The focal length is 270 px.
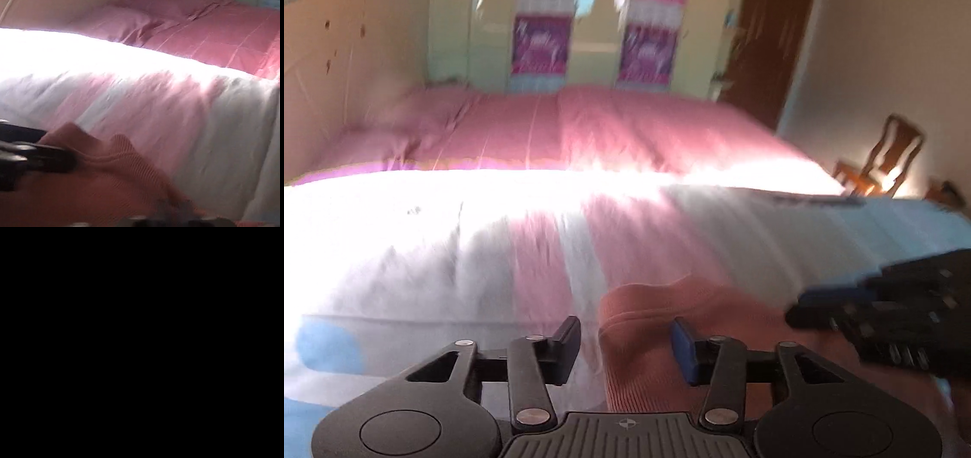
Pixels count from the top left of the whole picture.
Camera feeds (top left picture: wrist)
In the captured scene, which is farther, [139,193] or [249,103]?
[249,103]

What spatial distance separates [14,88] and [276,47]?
0.899m

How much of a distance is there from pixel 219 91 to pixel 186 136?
75 mm

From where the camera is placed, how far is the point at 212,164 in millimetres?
204

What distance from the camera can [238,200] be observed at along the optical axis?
176mm

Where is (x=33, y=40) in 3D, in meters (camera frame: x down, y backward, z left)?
(-0.144, -0.480, 0.208)

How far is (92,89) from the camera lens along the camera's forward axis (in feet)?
1.019

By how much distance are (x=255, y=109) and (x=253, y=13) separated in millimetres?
1302

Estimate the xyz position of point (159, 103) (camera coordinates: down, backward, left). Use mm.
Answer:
(-10, -273, -20)

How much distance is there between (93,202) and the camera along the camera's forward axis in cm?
16.0

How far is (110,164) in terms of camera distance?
6.89 inches

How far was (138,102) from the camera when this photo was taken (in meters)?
0.279

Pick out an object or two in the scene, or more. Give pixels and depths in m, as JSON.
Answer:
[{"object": "garment", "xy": [125, 158], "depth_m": 0.174}]

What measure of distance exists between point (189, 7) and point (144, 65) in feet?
4.086

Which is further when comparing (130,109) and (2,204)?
(130,109)

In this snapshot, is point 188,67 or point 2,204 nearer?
point 2,204

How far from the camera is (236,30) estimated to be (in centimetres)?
109.0

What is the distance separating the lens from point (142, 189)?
0.158 meters
